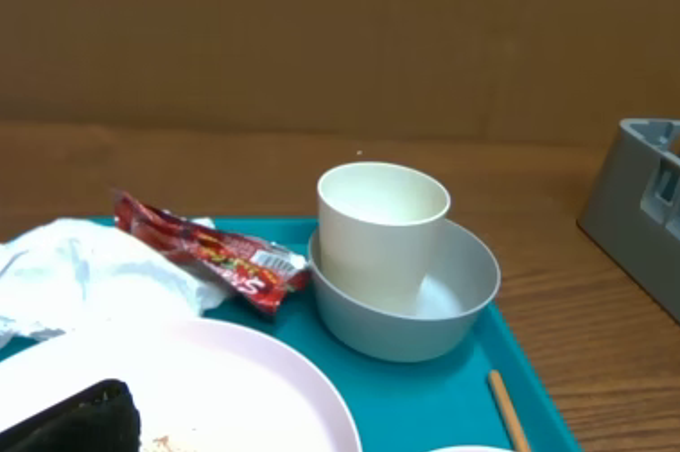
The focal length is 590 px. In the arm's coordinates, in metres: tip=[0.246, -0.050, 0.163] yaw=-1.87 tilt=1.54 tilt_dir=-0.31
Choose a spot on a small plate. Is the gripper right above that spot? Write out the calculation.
Small plate: at (230, 391)
Going straight down, the gripper lands: below the image
Error right in the image ≈ -0.065 m
Error up in the image ≈ 0.142 m
Image right, in the arm's axes = (cos(yaw), sin(yaw)) = (cos(-1.87), sin(-1.87)) = (-0.295, -0.956)
Image up, in the arm's axes = (-sin(yaw), cos(yaw)) = (0.956, -0.295)
Move = error right × image right + error up × image up = -0.065 × (-0.295, -0.956) + 0.142 × (0.956, -0.295) = (0.155, 0.020) m
Goal = tip + move = (0.246, -0.050) + (0.155, 0.020) = (0.401, -0.030) m
Distance to move = √(0.155² + 0.020²) = 0.156 m
Lined up (within 0.02 m)? 0.156 ≥ 0.02, so no
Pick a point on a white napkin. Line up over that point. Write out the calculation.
White napkin: at (76, 277)
Going straight down, the gripper lands: below the image
Error right in the image ≈ -0.169 m
Error up in the image ≈ 0.202 m
Image right, in the arm's axes = (cos(yaw), sin(yaw)) = (cos(-1.87), sin(-1.87)) = (-0.295, -0.956)
Image up, in the arm's axes = (-sin(yaw), cos(yaw)) = (0.956, -0.295)
Move = error right × image right + error up × image up = -0.169 × (-0.295, -0.956) + 0.202 × (0.956, -0.295) = (0.243, 0.102) m
Goal = tip + move = (0.246, -0.050) + (0.243, 0.102) = (0.489, 0.052) m
Distance to move = √(0.243² + 0.102²) = 0.264 m
Already lined up (within 0.02 m)? 0.264 ≥ 0.02, so no
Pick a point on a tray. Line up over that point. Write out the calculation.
Tray: at (422, 404)
Going straight down, the gripper lands: below the image
Error right in the image ≈ 0.034 m
Error up in the image ≈ 0.163 m
Image right, in the arm's axes = (cos(yaw), sin(yaw)) = (cos(-1.87), sin(-1.87)) = (-0.295, -0.956)
Image up, in the arm's axes = (-sin(yaw), cos(yaw)) = (0.956, -0.295)
Move = error right × image right + error up × image up = 0.034 × (-0.295, -0.956) + 0.163 × (0.956, -0.295) = (0.146, -0.081) m
Goal = tip + move = (0.246, -0.050) + (0.146, -0.081) = (0.392, -0.131) m
Distance to move = √(0.146² + (-0.081)²) = 0.167 m
Already lined up (within 0.02 m)? 0.167 ≥ 0.02, so no
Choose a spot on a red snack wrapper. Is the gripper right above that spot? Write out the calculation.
Red snack wrapper: at (262, 269)
Going straight down, the gripper lands: below the image
Error right in the image ≈ -0.068 m
Error up in the image ≈ 0.221 m
Image right, in the arm's axes = (cos(yaw), sin(yaw)) = (cos(-1.87), sin(-1.87)) = (-0.295, -0.956)
Image up, in the arm's axes = (-sin(yaw), cos(yaw)) = (0.956, -0.295)
Move = error right × image right + error up × image up = -0.068 × (-0.295, -0.956) + 0.221 × (0.956, -0.295) = (0.231, 0.000) m
Goal = tip + move = (0.246, -0.050) + (0.231, 0.000) = (0.477, -0.050) m
Distance to move = √(0.231² + 0.000²) = 0.231 m
Lined up (within 0.02 m)? 0.231 ≥ 0.02, so no
